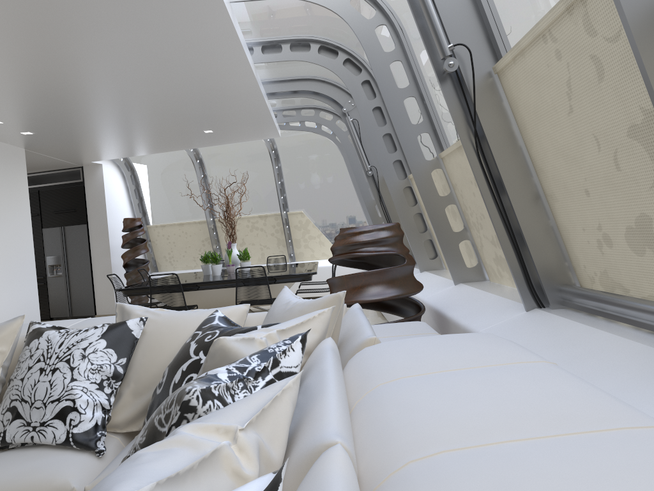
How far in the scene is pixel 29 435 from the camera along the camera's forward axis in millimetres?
2088

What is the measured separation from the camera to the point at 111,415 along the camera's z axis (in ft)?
7.38

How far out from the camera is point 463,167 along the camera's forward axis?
3853mm

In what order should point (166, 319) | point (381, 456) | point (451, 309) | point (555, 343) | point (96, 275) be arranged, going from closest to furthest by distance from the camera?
point (381, 456) → point (555, 343) → point (166, 319) → point (451, 309) → point (96, 275)

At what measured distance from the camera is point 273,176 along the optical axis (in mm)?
10995

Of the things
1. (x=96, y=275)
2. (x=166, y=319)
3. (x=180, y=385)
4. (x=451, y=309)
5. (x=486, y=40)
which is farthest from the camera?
(x=96, y=275)

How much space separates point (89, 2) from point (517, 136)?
9.81 ft

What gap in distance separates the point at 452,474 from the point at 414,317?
2.78m

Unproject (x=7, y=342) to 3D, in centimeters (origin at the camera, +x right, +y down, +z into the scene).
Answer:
(-131, 40, 232)

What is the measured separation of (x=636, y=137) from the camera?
1838 millimetres

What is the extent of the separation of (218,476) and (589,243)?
83.3 inches

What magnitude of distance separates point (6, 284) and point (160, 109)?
3.38m

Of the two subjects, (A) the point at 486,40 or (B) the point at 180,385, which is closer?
(B) the point at 180,385

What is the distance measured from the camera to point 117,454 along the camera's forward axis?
216 centimetres

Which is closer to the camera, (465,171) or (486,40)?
(486,40)

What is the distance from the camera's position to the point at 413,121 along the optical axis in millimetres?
5046

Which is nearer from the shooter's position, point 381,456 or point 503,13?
point 381,456

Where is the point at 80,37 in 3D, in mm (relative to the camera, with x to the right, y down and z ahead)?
(-1939, -1633, 4449)

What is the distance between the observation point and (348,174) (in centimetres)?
1068

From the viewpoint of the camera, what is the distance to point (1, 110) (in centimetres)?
639

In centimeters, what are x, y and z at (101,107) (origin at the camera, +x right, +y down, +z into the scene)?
(-263, -161, 662)

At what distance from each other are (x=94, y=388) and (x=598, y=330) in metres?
1.95

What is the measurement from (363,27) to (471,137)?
195cm
